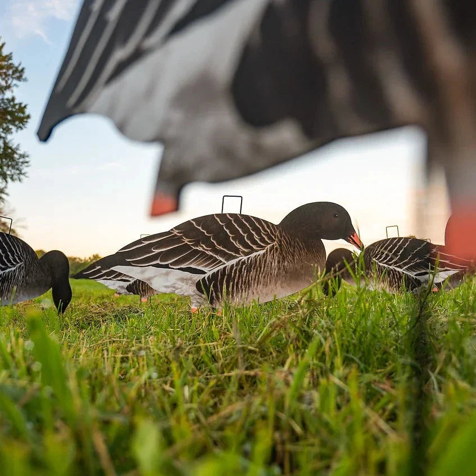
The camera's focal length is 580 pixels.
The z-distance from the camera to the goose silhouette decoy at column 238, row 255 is 1.5 meters.
